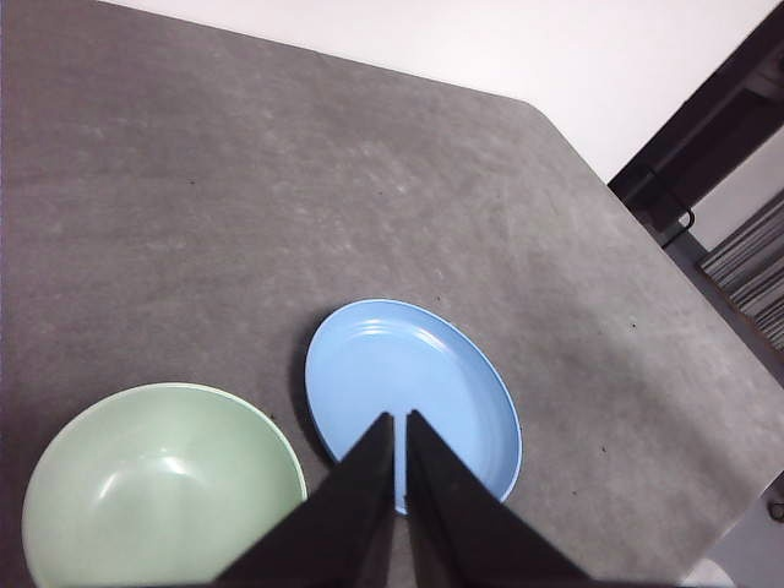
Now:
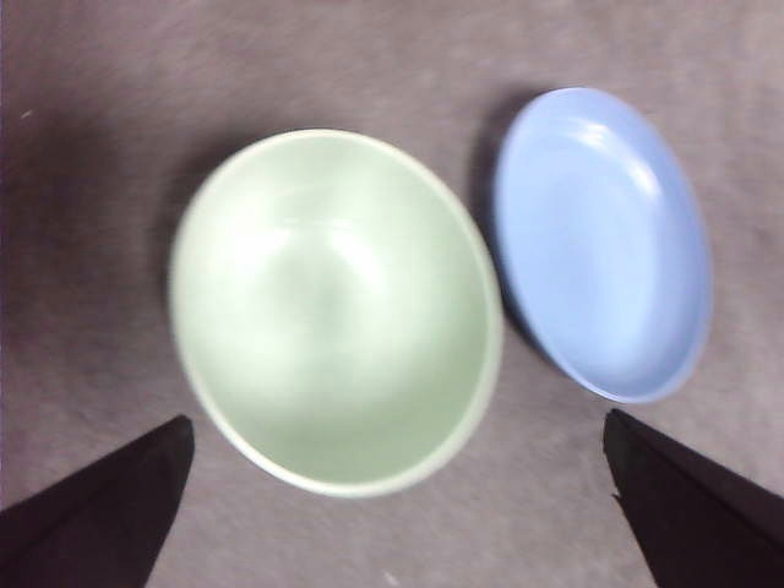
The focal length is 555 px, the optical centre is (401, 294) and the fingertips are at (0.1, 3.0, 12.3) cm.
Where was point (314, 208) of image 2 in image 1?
[136, 448]
